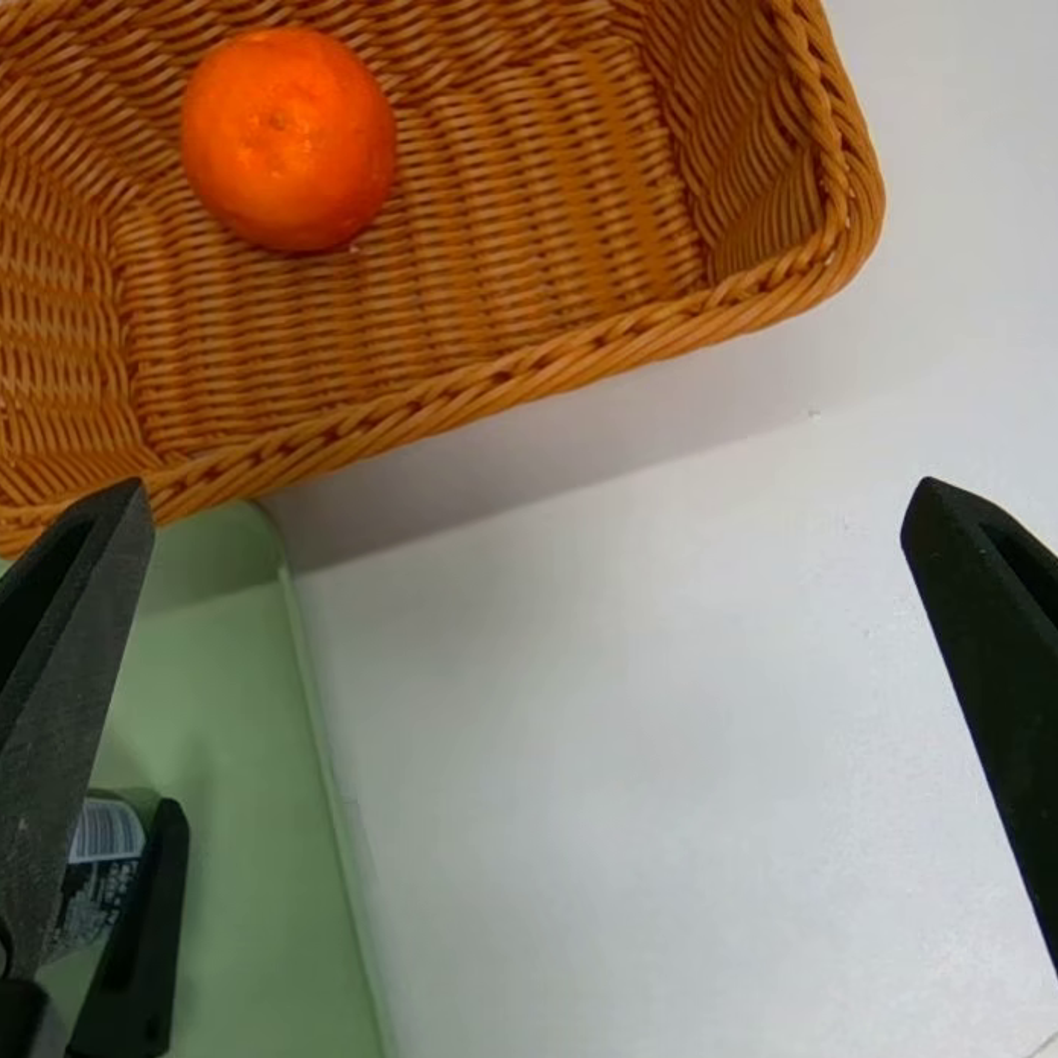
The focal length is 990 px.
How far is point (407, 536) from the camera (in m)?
0.368
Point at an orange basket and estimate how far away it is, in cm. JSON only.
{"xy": [637, 207], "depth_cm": 35.3}
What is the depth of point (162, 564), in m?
0.385
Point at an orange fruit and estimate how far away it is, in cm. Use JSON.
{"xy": [285, 111], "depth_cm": 31.1}
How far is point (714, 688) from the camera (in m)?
0.334
